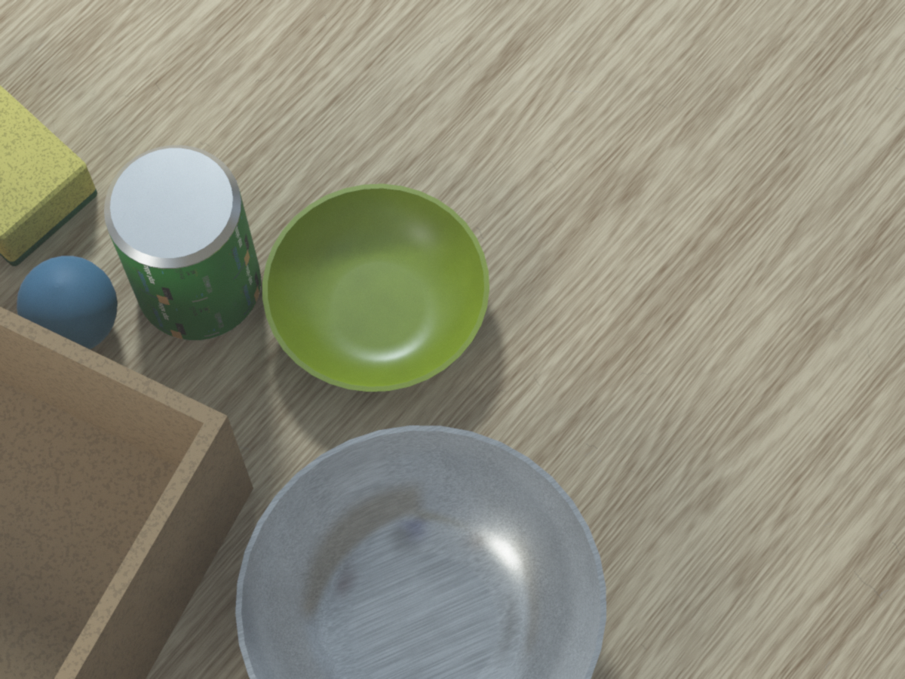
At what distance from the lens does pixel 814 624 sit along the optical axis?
3.419 feet

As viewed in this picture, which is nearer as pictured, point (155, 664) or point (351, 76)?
point (155, 664)

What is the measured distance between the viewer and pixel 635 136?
1158 millimetres

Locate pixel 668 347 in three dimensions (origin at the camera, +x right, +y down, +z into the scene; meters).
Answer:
(0.126, 0.005, 1.105)

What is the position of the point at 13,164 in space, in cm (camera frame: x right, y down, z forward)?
(-25.7, -10.3, 111.3)

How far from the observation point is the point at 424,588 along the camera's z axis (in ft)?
3.440

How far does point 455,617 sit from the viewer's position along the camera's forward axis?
104.2 centimetres

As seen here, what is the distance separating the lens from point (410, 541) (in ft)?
3.469

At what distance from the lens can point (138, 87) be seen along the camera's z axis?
1.176 m

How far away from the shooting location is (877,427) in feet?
3.559

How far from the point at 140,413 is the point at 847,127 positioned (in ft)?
1.523

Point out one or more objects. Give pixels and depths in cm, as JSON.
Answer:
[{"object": "can", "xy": [184, 241], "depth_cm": 101.4}]

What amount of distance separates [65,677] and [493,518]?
0.256 meters

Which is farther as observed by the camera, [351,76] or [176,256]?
[351,76]

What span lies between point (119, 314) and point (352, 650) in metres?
0.247

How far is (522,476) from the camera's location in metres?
1.027

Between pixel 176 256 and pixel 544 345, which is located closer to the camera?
pixel 176 256

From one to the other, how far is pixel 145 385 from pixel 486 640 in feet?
0.768
